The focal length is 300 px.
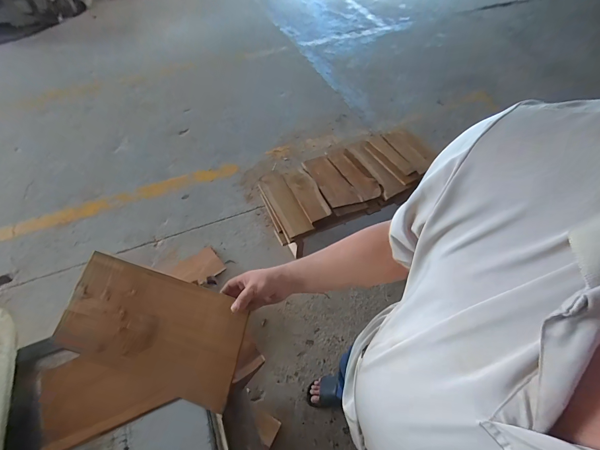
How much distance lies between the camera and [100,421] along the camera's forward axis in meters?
0.559

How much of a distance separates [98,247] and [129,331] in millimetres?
1541

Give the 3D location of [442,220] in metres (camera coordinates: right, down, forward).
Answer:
(0.123, -0.004, 0.257)

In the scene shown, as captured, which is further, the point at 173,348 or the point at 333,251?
the point at 173,348

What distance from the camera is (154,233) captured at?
1.949 meters

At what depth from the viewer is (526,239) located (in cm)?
20.6

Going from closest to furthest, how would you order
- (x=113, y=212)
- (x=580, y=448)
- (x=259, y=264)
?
(x=580, y=448)
(x=259, y=264)
(x=113, y=212)

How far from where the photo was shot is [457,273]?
0.837ft

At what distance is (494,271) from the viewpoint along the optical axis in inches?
8.90

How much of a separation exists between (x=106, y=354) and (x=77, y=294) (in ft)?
0.490

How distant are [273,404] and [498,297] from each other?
4.167 ft

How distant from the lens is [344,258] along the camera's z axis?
0.506 m

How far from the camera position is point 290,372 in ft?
4.369

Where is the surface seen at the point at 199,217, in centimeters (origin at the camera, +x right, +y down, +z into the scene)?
(-69.8, -5.1, 205.3)

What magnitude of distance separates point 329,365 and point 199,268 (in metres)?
0.846

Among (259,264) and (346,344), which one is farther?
(259,264)

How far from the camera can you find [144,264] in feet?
5.422

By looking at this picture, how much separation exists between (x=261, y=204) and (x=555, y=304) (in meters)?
1.821

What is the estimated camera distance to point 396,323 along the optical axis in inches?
14.18

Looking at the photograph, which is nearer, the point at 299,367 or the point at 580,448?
the point at 580,448

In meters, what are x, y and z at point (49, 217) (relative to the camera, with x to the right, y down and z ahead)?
(-1.470, -0.043, 1.747)

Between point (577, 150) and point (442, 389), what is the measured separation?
22.0 cm

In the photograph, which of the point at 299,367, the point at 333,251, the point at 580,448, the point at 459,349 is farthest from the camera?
the point at 299,367
